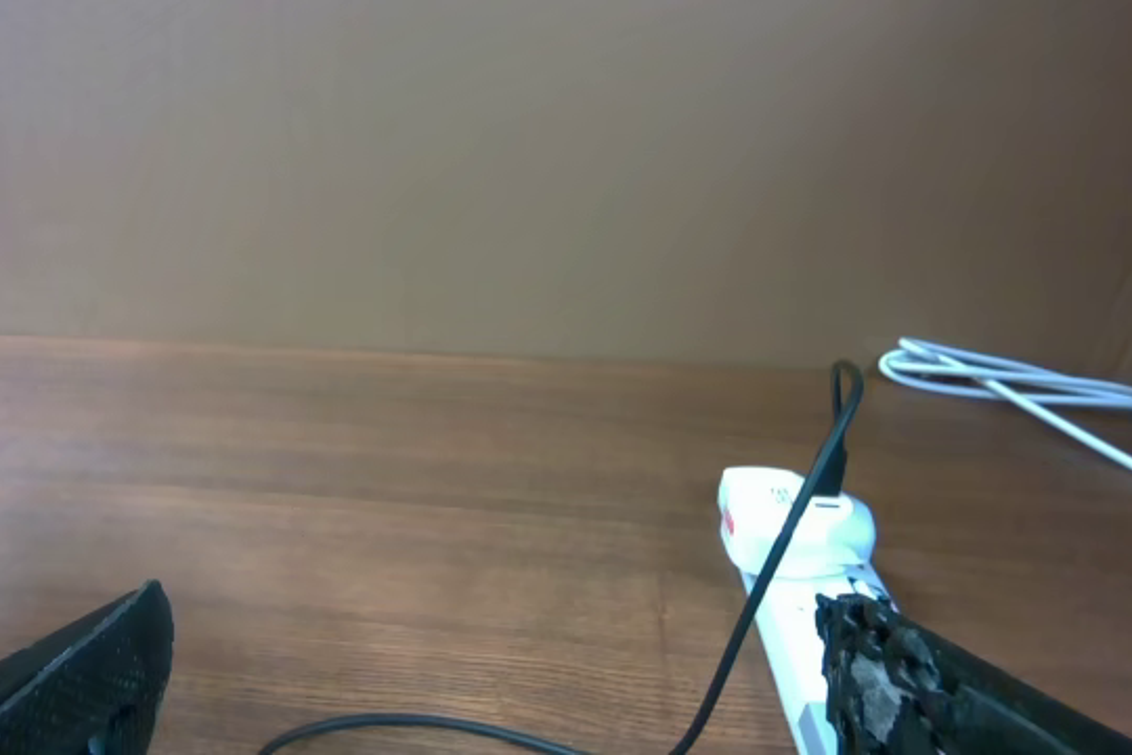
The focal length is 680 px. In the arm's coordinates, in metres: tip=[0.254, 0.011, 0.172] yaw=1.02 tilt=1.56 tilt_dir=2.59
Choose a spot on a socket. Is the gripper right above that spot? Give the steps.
Socket: at (795, 556)
Where the gripper would land: below the image
Gap right in the image ≈ 0.149 m
Gap up in the image ≈ 0.196 m
Image right, in the arm's axes = (cos(yaw), sin(yaw)) = (cos(1.02), sin(1.02)) = (0.523, 0.852)
Image up, in the arm's axes = (-sin(yaw), cos(yaw)) = (-0.852, 0.523)
Move = gap right × image right + gap up × image up = 0.149 × (0.523, 0.852) + 0.196 × (-0.852, 0.523) = (-0.089, 0.229) m
New position = tip + move = (0.254, 0.011) + (-0.089, 0.229) = (0.165, 0.240) m
Distance to move = √((-0.089)² + 0.229²) = 0.246 m
Lined up (within 0.02 m)? 0.246 ≥ 0.02, so no
